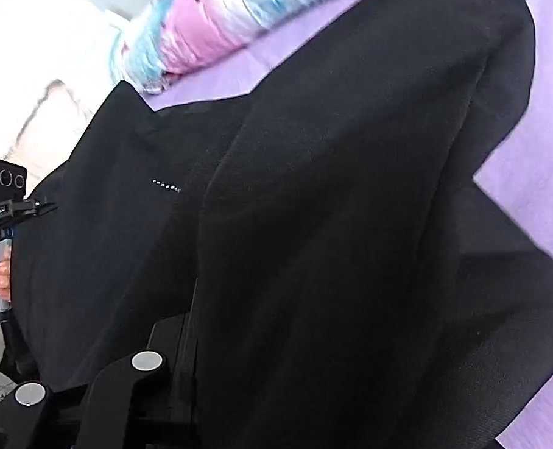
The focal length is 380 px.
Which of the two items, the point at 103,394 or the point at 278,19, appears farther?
the point at 278,19

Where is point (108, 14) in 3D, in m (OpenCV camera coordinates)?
(-0.642, -0.824, 1.205)

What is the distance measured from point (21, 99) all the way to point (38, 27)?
0.30m

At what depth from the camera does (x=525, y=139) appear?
0.28 m

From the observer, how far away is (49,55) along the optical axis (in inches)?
42.52

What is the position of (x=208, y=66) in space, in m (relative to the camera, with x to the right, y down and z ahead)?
(-0.179, -0.431, 0.956)

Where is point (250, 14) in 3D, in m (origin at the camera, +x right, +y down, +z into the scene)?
(-0.048, -0.464, 0.744)

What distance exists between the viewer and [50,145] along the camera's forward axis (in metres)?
0.99

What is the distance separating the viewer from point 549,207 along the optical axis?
238 millimetres

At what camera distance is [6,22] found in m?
0.95

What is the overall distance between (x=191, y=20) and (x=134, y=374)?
0.94 m

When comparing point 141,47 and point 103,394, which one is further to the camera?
point 141,47

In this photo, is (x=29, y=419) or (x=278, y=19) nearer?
(x=29, y=419)

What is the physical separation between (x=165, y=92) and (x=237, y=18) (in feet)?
1.41

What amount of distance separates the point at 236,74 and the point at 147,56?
365 millimetres

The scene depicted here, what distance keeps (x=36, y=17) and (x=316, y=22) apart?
1.09m

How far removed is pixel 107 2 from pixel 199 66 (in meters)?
0.65

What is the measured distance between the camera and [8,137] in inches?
39.56

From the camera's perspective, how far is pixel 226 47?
856 millimetres

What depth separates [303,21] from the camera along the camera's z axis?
2.349ft

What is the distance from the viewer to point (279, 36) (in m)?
0.76
